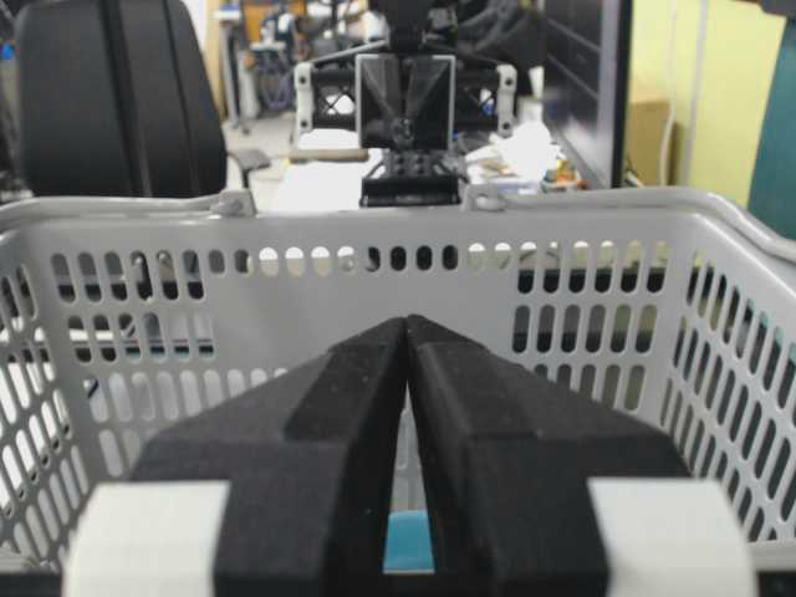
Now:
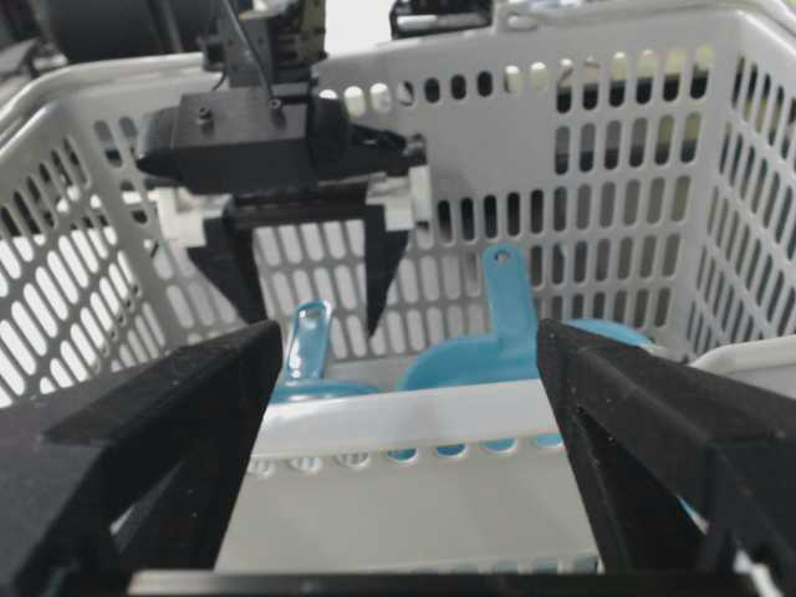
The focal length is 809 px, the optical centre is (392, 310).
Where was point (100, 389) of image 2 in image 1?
on the gripper
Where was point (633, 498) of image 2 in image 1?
on the gripper
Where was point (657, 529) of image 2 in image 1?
on the gripper
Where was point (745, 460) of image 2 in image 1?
on the gripper
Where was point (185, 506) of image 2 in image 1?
on the gripper
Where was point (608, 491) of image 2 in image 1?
on the gripper
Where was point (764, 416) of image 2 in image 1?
on the gripper
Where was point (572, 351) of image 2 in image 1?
on the gripper
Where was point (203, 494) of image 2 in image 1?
on the gripper
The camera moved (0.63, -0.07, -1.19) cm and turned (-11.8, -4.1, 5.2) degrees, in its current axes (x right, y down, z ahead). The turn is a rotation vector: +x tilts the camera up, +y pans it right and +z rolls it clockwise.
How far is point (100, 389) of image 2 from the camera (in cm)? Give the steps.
In image 1: it moves with the camera, so can't triangulate
Estimated depth ≈ 10.7 cm
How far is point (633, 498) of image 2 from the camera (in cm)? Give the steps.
In image 1: it moves with the camera, so can't triangulate
Estimated depth ≈ 12.2 cm
